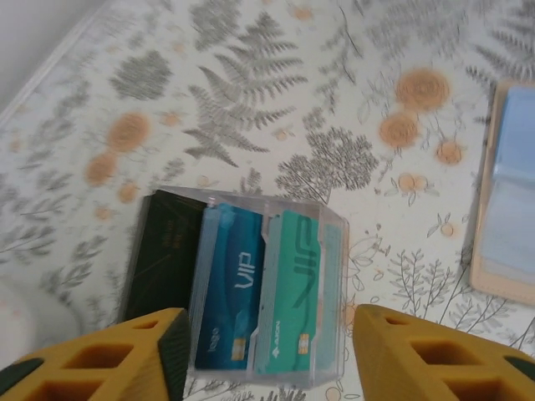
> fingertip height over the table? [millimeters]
140
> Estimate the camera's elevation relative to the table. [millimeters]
238
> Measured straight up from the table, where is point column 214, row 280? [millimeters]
59
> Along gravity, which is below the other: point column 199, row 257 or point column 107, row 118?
point column 107, row 118
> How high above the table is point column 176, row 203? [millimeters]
65
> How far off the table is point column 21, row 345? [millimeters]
41
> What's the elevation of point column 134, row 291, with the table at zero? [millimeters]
74
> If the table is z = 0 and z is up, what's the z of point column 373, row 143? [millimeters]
0
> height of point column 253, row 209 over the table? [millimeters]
49
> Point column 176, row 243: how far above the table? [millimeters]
61
